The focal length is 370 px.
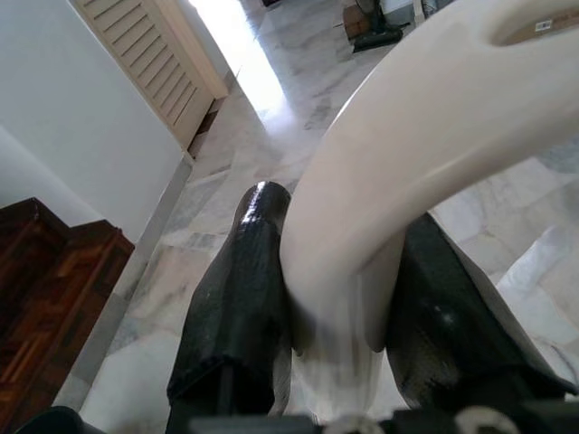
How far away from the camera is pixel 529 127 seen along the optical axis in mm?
64

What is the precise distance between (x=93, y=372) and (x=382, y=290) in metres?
1.283

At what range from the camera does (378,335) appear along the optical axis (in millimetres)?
70

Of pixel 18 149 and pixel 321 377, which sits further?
pixel 18 149

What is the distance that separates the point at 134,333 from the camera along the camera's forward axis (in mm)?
1149

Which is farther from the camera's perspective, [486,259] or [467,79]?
[486,259]

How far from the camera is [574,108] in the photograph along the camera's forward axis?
62 mm

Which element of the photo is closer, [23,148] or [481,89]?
[481,89]

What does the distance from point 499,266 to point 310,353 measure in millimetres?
882

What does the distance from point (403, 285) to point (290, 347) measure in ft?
0.075

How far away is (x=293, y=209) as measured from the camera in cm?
6.3

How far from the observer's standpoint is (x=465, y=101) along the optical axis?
0.065m

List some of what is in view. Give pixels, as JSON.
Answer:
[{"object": "cream handle", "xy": [407, 154]}, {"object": "louvred door", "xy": [148, 59]}]

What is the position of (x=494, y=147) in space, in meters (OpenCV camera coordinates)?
(0.037, -0.012, 0.065)

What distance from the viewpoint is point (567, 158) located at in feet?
3.013

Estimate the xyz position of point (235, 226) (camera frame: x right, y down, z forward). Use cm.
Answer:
(-1.1, 0.3, 7.4)

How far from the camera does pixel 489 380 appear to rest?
0.069 meters
